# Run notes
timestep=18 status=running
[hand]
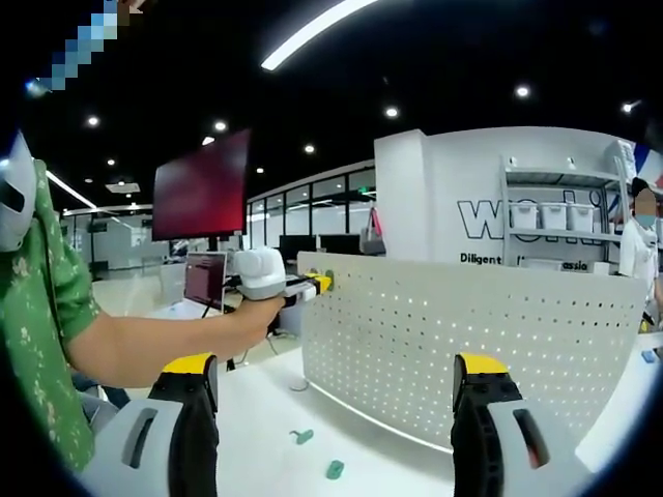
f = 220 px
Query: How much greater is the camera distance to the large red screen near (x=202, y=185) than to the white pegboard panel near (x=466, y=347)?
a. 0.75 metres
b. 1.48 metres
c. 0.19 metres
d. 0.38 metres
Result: d
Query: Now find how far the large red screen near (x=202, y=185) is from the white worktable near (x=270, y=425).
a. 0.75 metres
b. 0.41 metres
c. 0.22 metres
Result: a
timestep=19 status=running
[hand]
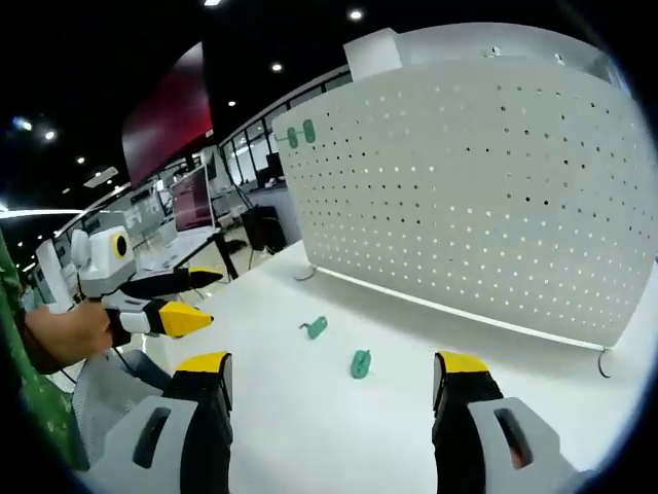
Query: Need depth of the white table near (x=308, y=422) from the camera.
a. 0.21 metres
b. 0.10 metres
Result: a
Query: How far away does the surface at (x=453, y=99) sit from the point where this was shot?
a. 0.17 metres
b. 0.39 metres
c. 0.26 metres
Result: a
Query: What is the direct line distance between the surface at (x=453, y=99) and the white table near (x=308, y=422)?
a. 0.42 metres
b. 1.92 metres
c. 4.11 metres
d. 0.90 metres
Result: a
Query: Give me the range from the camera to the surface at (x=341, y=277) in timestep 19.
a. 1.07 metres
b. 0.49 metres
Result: b
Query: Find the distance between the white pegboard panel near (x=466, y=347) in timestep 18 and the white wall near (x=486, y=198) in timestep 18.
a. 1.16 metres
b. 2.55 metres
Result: b
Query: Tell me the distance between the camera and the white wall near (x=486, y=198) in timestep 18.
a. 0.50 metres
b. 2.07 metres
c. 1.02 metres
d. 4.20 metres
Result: b
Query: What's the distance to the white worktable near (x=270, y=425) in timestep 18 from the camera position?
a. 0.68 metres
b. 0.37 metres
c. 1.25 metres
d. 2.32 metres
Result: b
